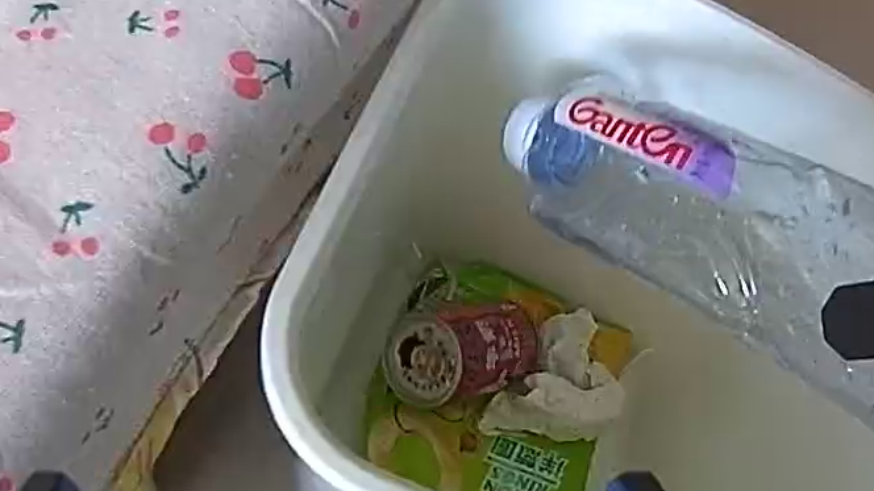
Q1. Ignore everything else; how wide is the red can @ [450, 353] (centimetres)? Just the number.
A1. 5.4

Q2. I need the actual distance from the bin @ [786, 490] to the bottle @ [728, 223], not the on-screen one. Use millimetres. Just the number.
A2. 147

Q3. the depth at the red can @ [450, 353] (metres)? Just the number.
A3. 0.446

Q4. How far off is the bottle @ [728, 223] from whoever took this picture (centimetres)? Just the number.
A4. 21.2

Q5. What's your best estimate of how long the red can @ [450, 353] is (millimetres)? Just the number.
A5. 92

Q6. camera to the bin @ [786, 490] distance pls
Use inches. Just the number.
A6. 11.3

